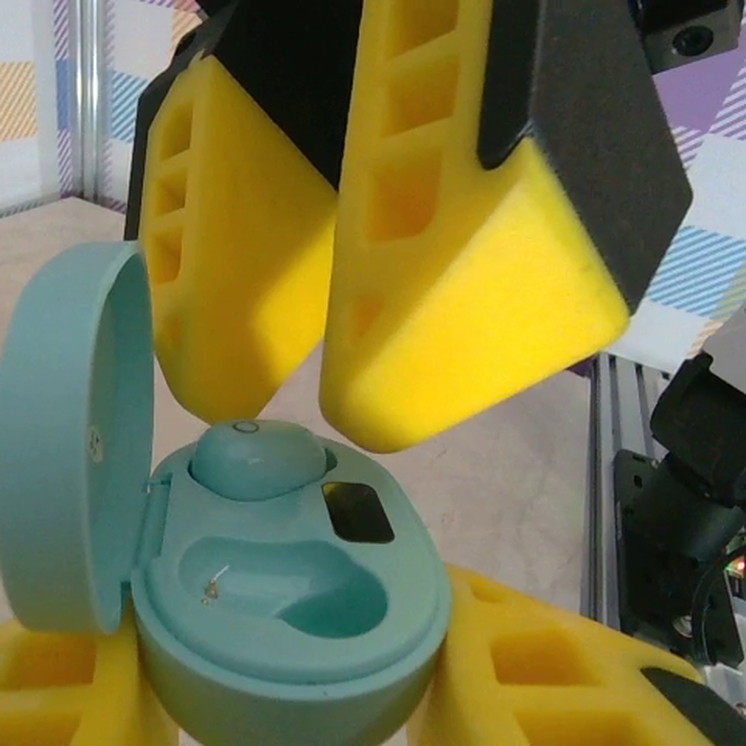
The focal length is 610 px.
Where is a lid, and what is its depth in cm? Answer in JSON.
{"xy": [73, 384], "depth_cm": 4.9}
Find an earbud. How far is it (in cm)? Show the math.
Location: (246, 459)
Endpoints: (191, 461), (327, 461)
Apparent size = 327 - 191 = 136 px
True size ≈ 2.0 cm
Depth = focal length · true size / apparent size = 610 · 2.0 / 136 = 9.0 cm
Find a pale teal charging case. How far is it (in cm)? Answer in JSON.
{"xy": [274, 560], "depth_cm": 7.8}
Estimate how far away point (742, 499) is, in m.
0.375
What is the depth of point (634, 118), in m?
0.075
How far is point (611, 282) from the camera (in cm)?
7.2
